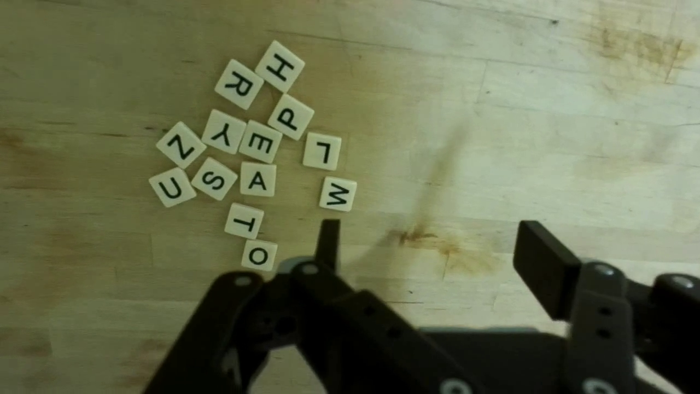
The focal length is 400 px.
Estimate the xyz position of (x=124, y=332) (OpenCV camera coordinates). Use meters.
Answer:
(-0.146, 0.086, 0.256)

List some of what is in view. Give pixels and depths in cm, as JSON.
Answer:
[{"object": "letter tiles", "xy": [260, 143], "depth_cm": 21.5}]

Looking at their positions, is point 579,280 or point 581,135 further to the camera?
point 581,135

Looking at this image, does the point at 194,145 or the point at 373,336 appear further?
the point at 194,145

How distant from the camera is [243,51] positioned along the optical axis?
20.0 centimetres

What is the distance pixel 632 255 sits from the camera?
0.915 feet

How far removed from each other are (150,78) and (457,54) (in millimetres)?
158

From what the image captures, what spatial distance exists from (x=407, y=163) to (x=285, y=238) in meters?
0.085

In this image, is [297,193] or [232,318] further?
[297,193]

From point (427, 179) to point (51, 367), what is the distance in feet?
0.884

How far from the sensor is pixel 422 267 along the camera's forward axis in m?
0.263

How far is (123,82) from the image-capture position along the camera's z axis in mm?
200

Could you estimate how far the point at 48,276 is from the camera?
0.235 m

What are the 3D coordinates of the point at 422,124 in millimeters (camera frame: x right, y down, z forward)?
(39, -42, 225)

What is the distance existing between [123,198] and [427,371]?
0.208 metres

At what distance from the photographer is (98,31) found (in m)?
0.190

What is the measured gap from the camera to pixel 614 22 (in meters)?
0.215

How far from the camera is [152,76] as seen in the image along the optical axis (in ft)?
0.656
